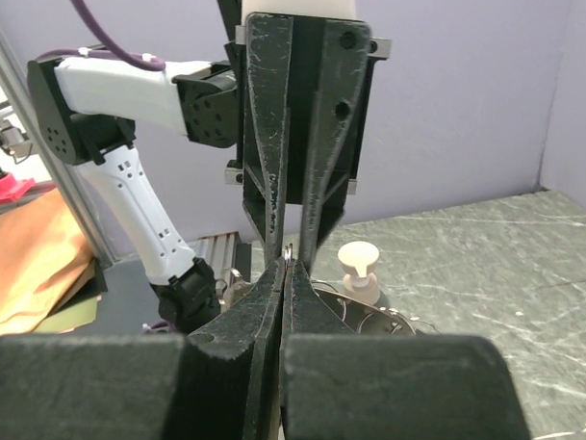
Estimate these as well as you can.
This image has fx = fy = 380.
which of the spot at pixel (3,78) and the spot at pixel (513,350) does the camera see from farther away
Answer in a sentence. Checking the spot at pixel (3,78) against the spot at pixel (513,350), the farther from the camera turns out to be the spot at pixel (3,78).
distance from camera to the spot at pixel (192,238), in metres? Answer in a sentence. In camera coordinates, the spot at pixel (192,238) has a depth of 0.903 meters.
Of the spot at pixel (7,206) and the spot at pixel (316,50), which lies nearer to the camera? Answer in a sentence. Of the spot at pixel (7,206) and the spot at pixel (316,50), the one in front from the camera's view is the spot at pixel (316,50).
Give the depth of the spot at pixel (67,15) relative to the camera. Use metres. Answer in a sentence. Seen from the camera, the spot at pixel (67,15) lies at a depth of 0.645 meters.
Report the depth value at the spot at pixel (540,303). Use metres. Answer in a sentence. From where the picture was taken, the spot at pixel (540,303) is about 0.591 meters away.
